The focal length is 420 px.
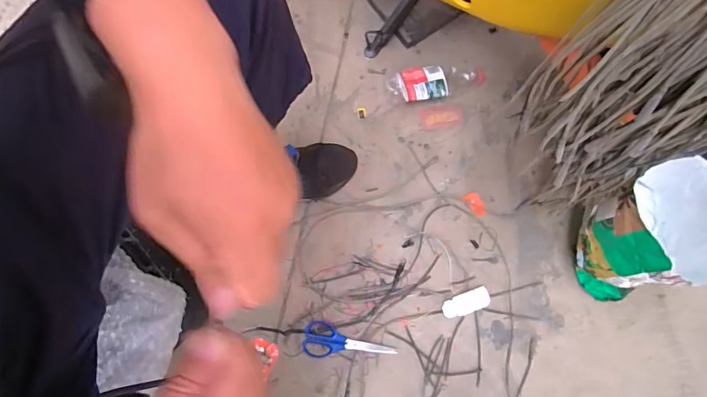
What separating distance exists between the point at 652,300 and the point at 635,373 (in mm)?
144

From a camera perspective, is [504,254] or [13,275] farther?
[504,254]

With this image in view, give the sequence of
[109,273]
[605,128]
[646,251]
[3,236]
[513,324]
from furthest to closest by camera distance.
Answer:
[513,324], [646,251], [109,273], [605,128], [3,236]

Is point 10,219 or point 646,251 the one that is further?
point 646,251

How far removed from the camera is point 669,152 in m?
0.46

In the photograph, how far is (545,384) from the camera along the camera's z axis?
0.76 metres

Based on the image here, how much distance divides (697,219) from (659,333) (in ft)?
0.77

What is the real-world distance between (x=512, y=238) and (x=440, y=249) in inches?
5.92

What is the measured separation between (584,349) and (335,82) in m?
0.72

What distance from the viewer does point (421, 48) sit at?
93.8 cm

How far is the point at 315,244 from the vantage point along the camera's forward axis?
0.81m

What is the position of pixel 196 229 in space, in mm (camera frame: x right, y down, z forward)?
(-70, 14, 186)

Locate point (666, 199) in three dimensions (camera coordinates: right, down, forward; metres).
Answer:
(0.599, 0.003, 0.801)

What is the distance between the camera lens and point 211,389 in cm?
19.7

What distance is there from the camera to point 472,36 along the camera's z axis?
3.113 feet

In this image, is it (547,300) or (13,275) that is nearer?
(13,275)

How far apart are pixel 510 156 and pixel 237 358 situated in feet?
2.57

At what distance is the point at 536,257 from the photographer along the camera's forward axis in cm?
82.2

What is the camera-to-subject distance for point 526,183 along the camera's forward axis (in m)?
0.86

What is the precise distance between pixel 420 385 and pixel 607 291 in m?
0.39

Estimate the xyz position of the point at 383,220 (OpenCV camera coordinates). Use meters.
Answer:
(0.059, 0.044, 0.823)

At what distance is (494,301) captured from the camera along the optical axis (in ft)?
2.58

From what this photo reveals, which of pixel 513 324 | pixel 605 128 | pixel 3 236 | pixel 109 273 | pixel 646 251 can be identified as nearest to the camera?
pixel 3 236
